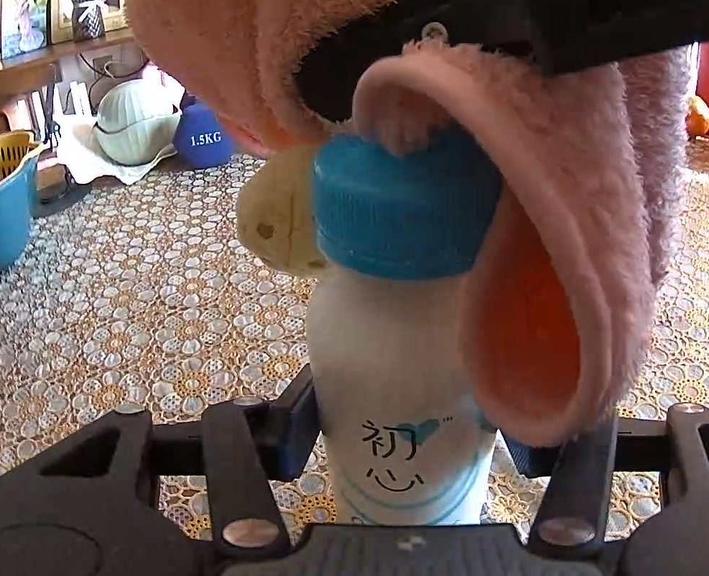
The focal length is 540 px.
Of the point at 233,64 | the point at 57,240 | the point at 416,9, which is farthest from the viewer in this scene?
the point at 57,240

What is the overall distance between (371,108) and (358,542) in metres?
0.067

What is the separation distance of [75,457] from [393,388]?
0.061 m

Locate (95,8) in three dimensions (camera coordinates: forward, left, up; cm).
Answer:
(146.4, 88.9, 89.3)

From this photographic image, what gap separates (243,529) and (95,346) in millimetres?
278

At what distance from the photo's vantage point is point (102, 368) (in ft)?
0.940

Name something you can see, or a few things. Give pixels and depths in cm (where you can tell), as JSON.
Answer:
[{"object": "lace-patterned bench", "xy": [91, 314]}, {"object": "blue dumbbell", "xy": [202, 138], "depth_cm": 48.2}]

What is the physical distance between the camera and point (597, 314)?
2.83 inches

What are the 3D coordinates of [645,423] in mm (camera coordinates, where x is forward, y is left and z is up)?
(90, -54, -27)

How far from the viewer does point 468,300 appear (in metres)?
0.096

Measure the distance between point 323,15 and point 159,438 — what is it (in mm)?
84

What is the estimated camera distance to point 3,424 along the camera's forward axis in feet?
0.820

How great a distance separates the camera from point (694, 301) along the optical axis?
29.4 cm

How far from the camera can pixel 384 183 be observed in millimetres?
90

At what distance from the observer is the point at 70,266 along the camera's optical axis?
37.9cm

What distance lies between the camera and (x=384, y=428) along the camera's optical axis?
0.110m

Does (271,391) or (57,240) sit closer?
(271,391)

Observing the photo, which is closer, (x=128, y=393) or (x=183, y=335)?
(x=128, y=393)
